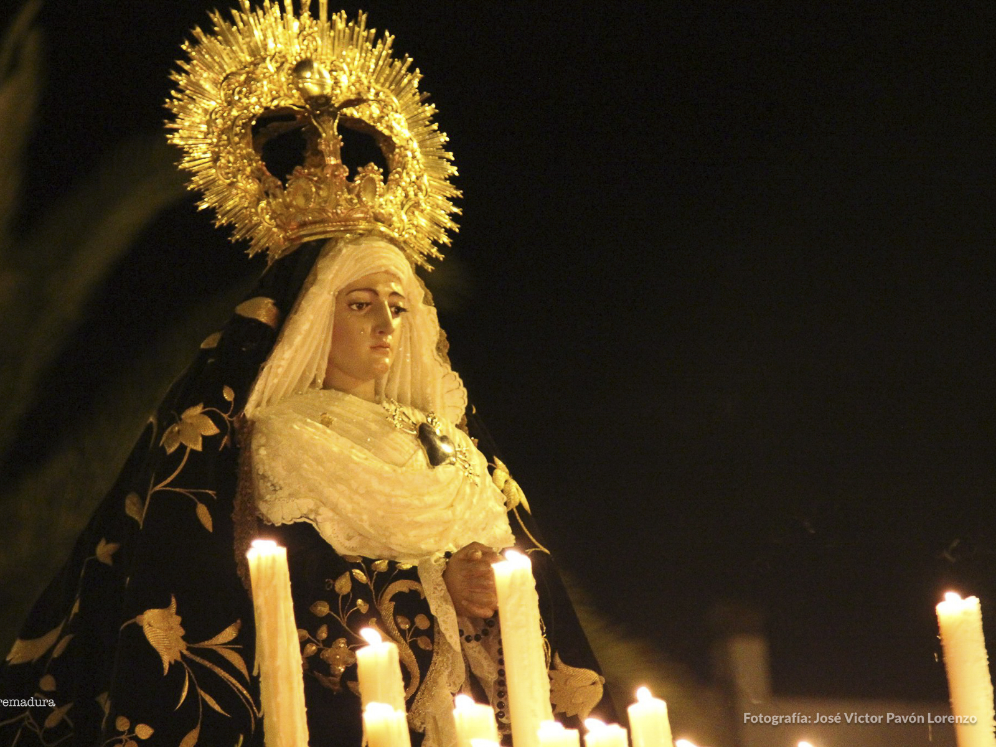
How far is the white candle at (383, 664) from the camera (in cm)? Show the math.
Opposite edges: (372, 628), (380, 702)
True size ≈ 7.6 cm
Size in pixels = sqrt((380 - 372)^2 + (702 - 628)^2) = 74 px
Focal length ≈ 6610 px
Distance from the camera = focal length * true size / size in pixels = 6610 * 7.6 / 74 = 678.9 cm
